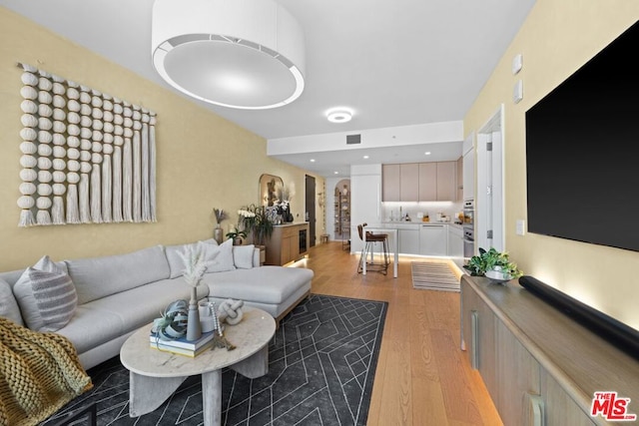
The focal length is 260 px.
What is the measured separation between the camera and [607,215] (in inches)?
43.5

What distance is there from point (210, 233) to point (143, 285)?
1.59 metres

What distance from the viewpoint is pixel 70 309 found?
1.88 meters

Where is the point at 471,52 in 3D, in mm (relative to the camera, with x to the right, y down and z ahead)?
(1546, -1632, 2607)

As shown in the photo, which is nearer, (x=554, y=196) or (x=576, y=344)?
(x=576, y=344)

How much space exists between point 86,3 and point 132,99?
3.52 feet

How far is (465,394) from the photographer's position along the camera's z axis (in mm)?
1767

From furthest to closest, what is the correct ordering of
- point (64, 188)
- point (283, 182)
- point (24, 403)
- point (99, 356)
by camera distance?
point (283, 182)
point (64, 188)
point (99, 356)
point (24, 403)

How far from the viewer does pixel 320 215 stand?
9273mm

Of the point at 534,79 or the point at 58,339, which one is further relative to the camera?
the point at 534,79

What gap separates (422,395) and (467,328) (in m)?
0.65

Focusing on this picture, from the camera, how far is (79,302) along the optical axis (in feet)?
7.22

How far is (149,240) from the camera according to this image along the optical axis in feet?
10.5

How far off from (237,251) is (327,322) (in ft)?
5.25

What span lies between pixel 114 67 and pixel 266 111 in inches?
75.7

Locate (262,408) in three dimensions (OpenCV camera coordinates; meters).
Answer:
(-0.36, 1.24, 1.63)

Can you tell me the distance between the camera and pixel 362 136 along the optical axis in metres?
5.09

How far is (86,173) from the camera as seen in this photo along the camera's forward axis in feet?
8.30

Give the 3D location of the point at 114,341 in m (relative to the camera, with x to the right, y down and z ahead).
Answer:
(-1.59, 1.00, 1.99)

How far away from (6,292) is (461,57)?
429cm

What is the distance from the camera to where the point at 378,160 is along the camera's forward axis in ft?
21.1

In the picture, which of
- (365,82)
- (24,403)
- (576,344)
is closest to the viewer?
(576,344)

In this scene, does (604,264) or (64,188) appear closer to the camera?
(604,264)
